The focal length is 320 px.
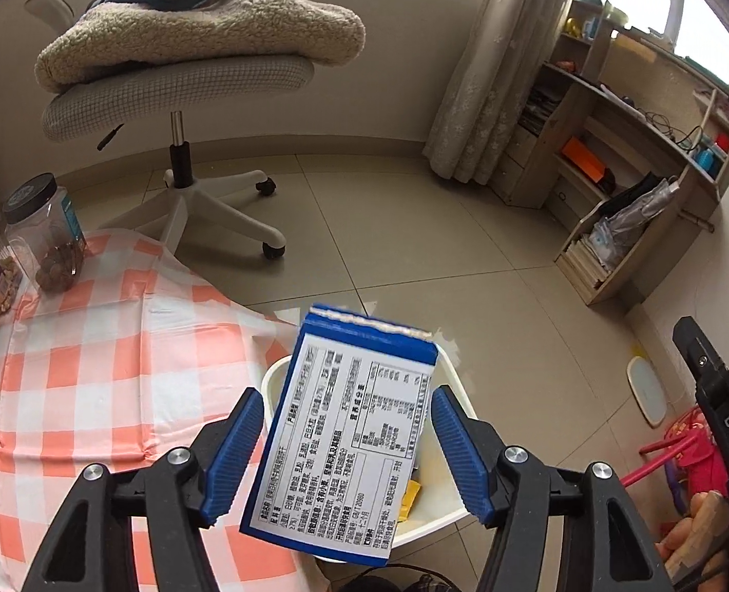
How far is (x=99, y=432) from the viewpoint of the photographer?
219mm

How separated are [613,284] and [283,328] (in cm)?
119.6

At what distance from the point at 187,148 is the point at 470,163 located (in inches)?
41.40

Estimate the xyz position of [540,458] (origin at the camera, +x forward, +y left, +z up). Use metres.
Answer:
(0.583, -0.418, -0.370)

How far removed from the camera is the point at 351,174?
1171mm

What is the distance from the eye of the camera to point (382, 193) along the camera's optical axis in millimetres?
1116

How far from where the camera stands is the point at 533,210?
139.9 cm

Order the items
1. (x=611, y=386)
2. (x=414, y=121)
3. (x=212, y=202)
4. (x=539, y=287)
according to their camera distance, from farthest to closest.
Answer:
(x=414, y=121), (x=539, y=287), (x=611, y=386), (x=212, y=202)

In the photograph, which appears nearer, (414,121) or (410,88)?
(410,88)

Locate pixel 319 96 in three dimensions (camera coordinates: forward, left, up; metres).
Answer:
(1.058, 0.167, 0.791)

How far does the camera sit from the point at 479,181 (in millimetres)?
1284

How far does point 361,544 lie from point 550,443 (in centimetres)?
74.6

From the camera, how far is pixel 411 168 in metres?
1.329

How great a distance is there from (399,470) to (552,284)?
1142mm

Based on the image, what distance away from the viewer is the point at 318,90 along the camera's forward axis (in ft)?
3.401

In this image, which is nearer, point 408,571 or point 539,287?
point 408,571

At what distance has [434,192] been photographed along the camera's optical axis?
1222 millimetres

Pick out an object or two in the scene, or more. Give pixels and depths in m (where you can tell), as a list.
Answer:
- white trash bin [449,518]: 0.248 m
- orange checked cloth [72,385]
